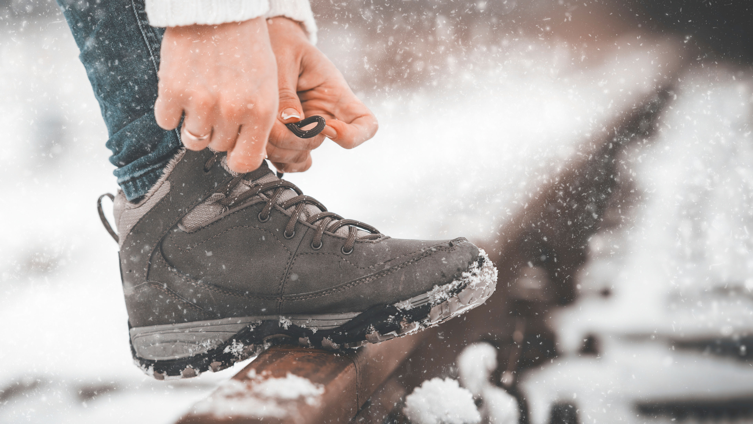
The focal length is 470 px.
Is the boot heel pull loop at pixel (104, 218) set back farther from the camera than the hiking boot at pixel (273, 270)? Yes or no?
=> yes
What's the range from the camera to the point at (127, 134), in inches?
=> 12.7 in
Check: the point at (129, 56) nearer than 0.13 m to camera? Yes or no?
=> no
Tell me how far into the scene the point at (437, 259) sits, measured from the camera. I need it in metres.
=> 0.316 m
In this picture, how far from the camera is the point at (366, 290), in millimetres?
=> 316 mm
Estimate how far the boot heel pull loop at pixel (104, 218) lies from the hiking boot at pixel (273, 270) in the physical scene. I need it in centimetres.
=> 16.7 cm
